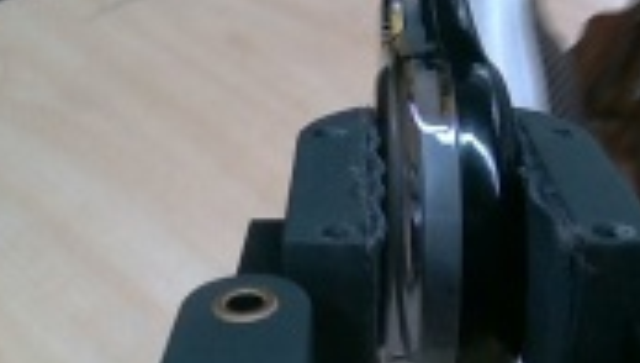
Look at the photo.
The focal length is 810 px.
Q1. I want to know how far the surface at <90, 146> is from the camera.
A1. Around 15.9 inches

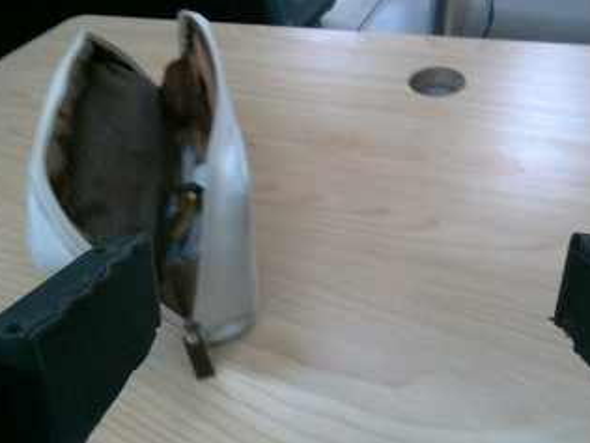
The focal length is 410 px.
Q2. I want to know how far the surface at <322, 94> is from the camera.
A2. Around 14.6 inches

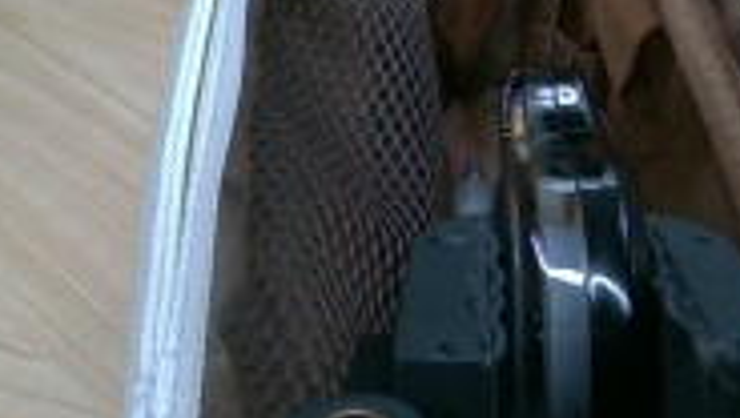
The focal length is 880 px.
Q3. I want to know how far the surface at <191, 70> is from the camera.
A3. Around 5.4 inches

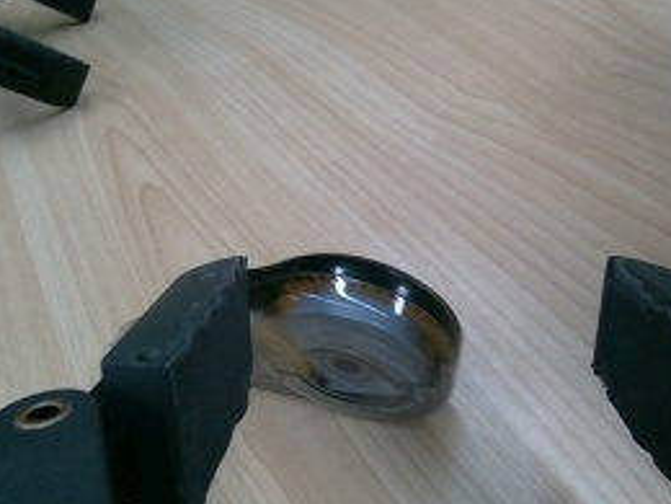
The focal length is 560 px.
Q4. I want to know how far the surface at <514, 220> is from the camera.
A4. Around 7.0 inches

